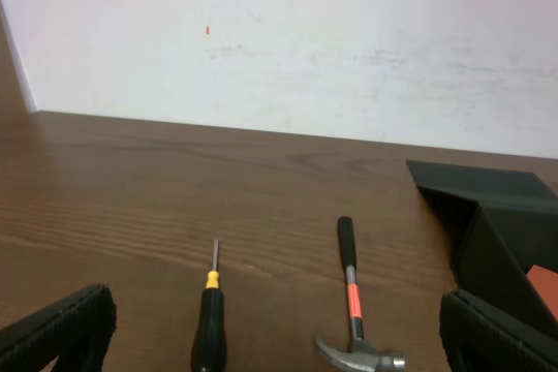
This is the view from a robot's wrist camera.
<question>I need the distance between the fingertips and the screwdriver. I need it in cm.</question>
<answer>approximately 17.5 cm</answer>
